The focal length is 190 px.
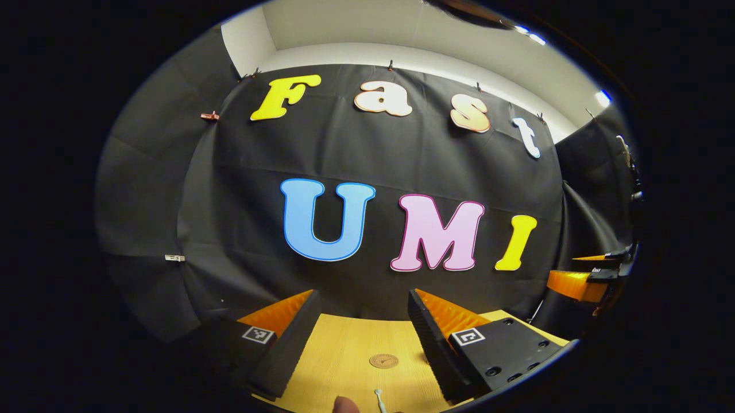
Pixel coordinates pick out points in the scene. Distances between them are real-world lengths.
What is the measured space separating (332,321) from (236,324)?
28.75 inches

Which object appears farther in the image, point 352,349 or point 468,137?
point 468,137

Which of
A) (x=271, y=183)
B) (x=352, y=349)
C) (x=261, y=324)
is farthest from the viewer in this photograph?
(x=271, y=183)

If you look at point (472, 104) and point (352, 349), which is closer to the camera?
point (352, 349)

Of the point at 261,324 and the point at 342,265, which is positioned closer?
the point at 261,324

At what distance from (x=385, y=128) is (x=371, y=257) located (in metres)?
0.566

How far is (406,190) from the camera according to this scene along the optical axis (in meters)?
0.651

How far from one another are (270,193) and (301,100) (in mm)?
494

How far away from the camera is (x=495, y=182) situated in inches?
25.33

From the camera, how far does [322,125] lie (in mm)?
647

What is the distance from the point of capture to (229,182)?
0.602 meters

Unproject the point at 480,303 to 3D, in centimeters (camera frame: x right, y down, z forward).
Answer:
(53.8, 49.9, 65.4)

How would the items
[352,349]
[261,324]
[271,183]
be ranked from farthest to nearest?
[271,183], [352,349], [261,324]

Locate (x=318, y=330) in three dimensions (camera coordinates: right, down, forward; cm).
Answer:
(-19.0, 51.7, 54.8)

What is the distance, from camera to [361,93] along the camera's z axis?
2.162ft

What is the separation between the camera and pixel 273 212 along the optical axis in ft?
2.040

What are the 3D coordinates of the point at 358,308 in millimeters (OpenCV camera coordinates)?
(-39, 458, 667)

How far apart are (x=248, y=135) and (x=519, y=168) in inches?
49.79

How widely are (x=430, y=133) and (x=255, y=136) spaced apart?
2.440 ft

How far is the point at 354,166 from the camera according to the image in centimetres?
64.6

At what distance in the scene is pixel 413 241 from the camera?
2.123 ft

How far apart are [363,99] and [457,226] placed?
0.720 m

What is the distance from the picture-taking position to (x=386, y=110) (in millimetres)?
663
